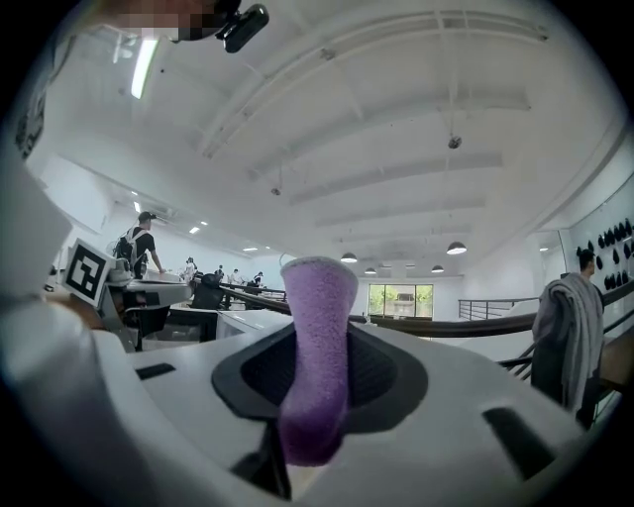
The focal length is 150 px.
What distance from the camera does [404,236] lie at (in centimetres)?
472.3

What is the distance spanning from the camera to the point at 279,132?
2180 mm

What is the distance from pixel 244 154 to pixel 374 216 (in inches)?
147.98

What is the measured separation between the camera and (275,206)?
4.125 m

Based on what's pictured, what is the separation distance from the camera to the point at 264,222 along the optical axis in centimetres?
387.4

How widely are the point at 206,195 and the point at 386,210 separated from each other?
4.569 m

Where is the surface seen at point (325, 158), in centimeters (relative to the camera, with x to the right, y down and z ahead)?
(12.8, -180.9, 277.1)

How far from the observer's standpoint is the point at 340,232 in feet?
17.845

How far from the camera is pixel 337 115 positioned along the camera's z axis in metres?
1.842

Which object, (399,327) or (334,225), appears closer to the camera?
(399,327)

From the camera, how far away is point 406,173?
272.4cm

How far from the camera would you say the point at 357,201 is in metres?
3.936

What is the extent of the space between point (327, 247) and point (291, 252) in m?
1.995

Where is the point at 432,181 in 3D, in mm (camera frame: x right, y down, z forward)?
(2540, -1481, 2708)

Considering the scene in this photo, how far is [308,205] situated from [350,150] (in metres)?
2.182

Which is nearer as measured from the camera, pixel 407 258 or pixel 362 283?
pixel 407 258

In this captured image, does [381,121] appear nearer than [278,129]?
Yes

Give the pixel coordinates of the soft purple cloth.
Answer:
[315, 356]
